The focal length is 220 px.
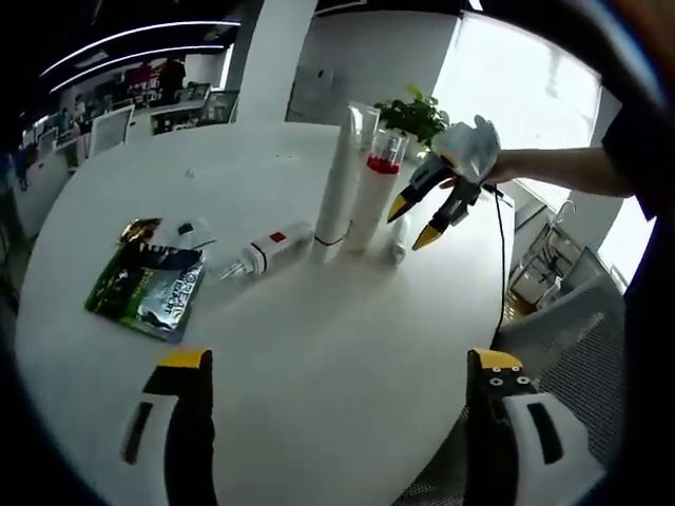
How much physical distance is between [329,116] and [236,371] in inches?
133.34

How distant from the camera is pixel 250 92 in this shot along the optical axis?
6.538 feet

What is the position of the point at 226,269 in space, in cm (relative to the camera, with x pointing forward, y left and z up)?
(22.5, 12.9, -1.8)

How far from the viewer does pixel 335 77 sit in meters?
2.467

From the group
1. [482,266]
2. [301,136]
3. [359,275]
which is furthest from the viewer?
[301,136]

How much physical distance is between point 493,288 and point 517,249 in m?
2.062

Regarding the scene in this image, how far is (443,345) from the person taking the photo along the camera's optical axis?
22.0 centimetres

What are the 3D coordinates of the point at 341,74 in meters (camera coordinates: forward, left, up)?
(2.401, 0.005, 2.528)

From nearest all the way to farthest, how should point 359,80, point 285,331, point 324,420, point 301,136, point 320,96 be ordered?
1. point 324,420
2. point 285,331
3. point 301,136
4. point 359,80
5. point 320,96

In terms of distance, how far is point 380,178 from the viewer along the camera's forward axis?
0.791ft

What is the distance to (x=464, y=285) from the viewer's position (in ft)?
1.032

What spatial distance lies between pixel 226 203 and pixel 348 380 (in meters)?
0.308

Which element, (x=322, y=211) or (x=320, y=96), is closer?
(x=322, y=211)

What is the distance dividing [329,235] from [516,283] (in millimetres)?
2152

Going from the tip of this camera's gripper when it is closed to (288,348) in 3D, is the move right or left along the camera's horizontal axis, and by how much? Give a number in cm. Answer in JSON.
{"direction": "left", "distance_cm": 4.4}

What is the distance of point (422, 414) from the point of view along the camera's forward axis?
0.153m

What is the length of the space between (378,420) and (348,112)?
10.14 inches

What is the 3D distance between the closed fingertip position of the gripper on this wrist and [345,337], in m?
0.085

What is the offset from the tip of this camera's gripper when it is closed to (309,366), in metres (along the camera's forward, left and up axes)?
(0.048, 0.025, -0.047)

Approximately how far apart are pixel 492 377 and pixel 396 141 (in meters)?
0.240

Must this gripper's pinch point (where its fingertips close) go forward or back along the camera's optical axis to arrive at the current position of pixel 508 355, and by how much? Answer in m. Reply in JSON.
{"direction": "back", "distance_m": 0.040}

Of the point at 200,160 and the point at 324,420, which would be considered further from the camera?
the point at 200,160

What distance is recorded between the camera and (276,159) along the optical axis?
1.688 feet

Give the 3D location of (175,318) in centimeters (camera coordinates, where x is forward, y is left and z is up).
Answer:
(16.0, 15.6, -6.2)

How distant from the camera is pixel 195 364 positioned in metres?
0.075

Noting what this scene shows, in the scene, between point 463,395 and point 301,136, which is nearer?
point 463,395

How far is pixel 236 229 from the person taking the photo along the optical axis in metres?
0.281
